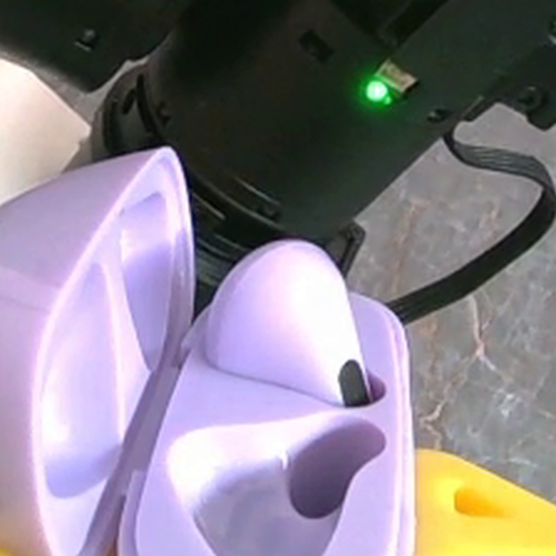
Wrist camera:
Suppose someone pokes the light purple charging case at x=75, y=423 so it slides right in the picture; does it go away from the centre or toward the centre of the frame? Toward the centre
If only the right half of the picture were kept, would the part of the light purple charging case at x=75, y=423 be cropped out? Yes
